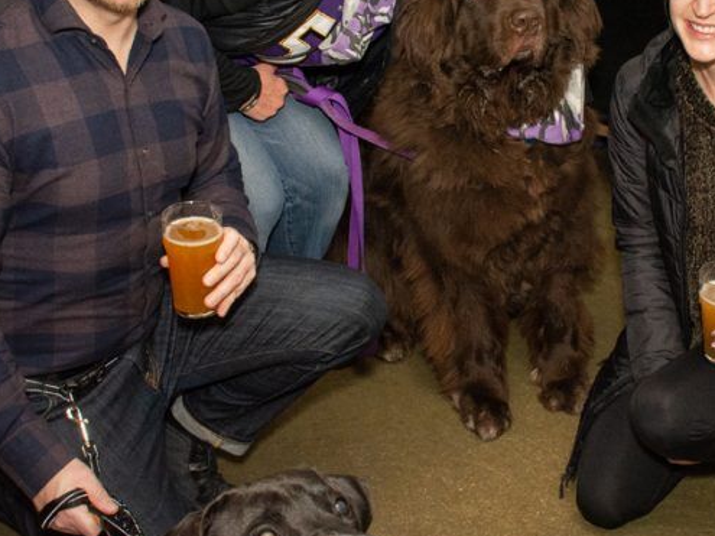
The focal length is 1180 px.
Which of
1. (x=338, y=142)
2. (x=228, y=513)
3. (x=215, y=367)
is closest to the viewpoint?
(x=228, y=513)

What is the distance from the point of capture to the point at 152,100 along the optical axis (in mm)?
2164

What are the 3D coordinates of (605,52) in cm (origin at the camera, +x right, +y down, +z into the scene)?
(93, -81, 435)

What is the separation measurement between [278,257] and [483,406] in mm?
647

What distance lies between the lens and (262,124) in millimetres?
2990

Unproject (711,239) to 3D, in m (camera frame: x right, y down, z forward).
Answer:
(0.74, -0.06, 2.42)

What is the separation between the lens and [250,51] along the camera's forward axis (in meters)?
2.87

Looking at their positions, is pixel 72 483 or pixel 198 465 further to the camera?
pixel 198 465

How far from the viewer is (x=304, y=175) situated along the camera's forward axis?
299 centimetres

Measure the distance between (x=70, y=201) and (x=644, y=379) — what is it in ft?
3.90

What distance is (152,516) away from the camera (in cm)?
223

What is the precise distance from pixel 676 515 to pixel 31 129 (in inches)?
63.4

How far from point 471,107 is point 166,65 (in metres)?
0.82

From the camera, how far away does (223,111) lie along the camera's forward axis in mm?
2396

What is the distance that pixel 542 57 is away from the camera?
2665 millimetres

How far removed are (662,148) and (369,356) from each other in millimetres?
1093

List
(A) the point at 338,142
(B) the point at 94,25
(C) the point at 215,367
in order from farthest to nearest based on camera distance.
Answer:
1. (A) the point at 338,142
2. (C) the point at 215,367
3. (B) the point at 94,25

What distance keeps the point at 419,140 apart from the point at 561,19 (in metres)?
0.43

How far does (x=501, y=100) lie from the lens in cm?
273

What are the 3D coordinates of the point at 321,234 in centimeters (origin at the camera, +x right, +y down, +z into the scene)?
(-9, -9, 309)

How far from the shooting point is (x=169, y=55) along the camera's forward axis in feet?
7.23

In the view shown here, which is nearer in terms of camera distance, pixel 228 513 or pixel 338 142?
pixel 228 513

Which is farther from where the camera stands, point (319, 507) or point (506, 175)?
point (506, 175)
